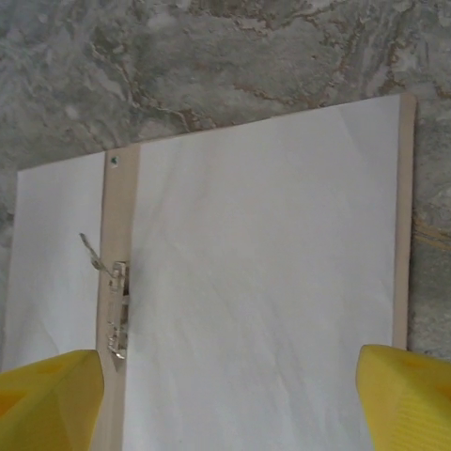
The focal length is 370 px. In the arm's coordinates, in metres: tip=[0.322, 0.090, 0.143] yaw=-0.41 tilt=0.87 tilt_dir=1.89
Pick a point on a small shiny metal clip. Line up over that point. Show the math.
Small shiny metal clip: at (118, 282)
Spot straight below the gripper: (380, 322)
Gap right in the image ≈ -0.215 m
Gap up in the image ≈ 0.026 m
Image right, in the arm's axes = (cos(yaw), sin(yaw)) = (cos(-0.41), sin(-0.41)) = (0.917, -0.399)
Image up, in the arm's axes = (-sin(yaw), cos(yaw)) = (0.399, 0.917)
Move = gap right × image right + gap up × image up = -0.215 × (0.917, -0.399) + 0.026 × (0.399, 0.917) = (-0.187, 0.110) m
New position = tip + move = (0.322, 0.090) + (-0.187, 0.110) = (0.135, 0.200) m
Distance to move = √((-0.187)² + 0.110²) = 0.217 m
Lined up before moving (within 0.02 m)? 0.217 ≥ 0.02, so no
